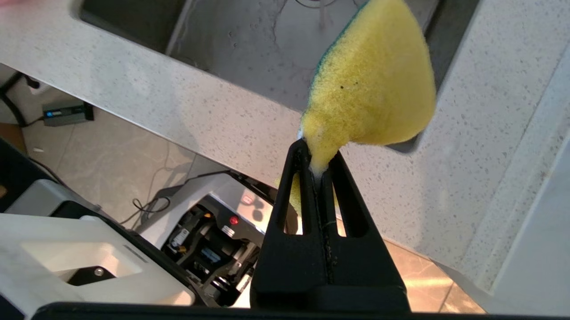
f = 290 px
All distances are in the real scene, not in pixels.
the spot at pixel (480,245) distance from the spot at pixel (404,178): 0.110 meters
less depth (the spot at pixel (218,70) vs the spot at pixel (404,178)): the spot at pixel (404,178)
distance from the spot at pixel (224,52) to the spot at pixel (155,199): 0.724 meters
the spot at pixel (155,199) camera depth: 1.094 meters
distance from camera to the spot at pixel (120,166): 1.407 meters
measured depth of the spot at pixel (480,245): 0.318 meters
closer to camera (the spot at pixel (224,52) vs the spot at pixel (176,108)): the spot at pixel (176,108)
est. distance the spot at pixel (176,108) to the spot at pixel (120,166): 1.231 meters
